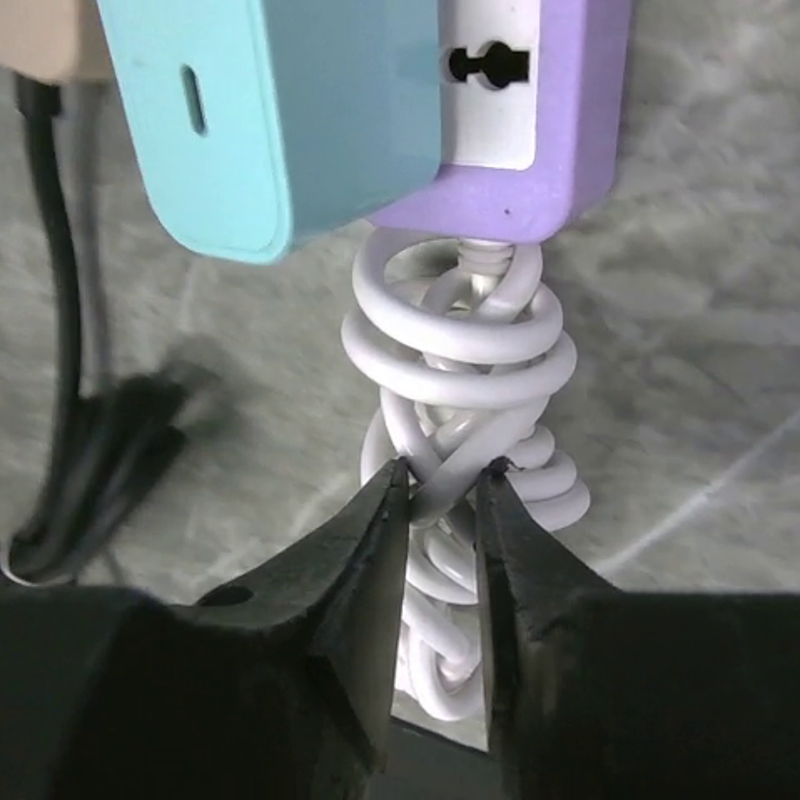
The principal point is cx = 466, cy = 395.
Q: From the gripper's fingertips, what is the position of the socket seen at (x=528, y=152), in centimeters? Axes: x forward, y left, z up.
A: (-3.4, -1.6, 6.1)
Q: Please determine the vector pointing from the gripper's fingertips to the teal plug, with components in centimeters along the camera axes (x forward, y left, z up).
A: (-6.9, 1.7, 5.3)
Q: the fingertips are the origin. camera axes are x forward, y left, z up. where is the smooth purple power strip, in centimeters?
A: (-2.6, -0.7, 5.5)
